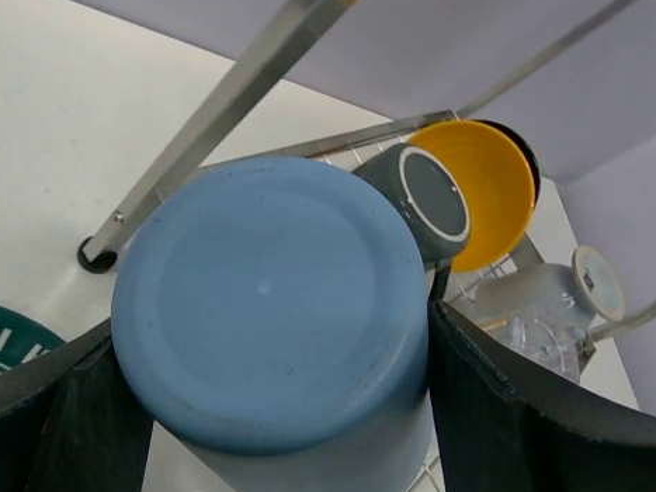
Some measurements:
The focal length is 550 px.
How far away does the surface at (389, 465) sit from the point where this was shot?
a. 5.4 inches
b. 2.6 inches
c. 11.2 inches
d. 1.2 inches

a

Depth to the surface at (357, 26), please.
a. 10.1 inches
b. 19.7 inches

b

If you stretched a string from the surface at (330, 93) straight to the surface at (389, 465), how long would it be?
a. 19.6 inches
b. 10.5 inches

a

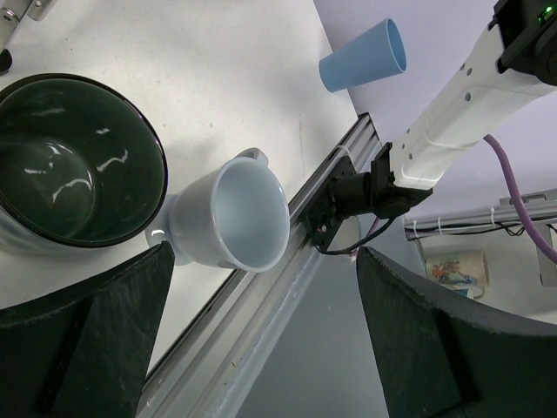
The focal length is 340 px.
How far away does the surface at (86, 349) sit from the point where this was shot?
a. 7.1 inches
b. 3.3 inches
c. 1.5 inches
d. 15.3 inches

b

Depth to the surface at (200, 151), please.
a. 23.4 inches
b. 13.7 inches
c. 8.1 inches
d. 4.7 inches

b

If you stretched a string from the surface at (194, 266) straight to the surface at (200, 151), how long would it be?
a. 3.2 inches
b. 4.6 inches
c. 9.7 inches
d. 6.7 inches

b

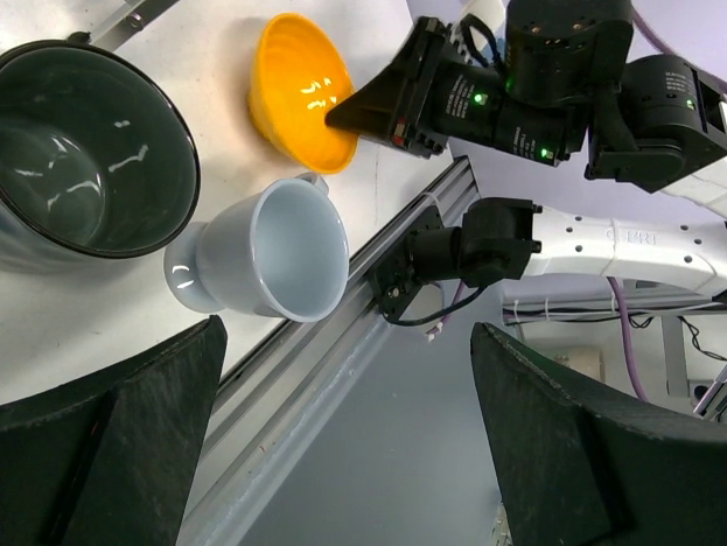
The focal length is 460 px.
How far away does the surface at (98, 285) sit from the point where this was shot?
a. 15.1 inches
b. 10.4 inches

b

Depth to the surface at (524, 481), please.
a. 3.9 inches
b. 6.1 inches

a

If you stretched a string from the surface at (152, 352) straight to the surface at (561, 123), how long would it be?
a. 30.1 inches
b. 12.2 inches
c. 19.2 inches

b

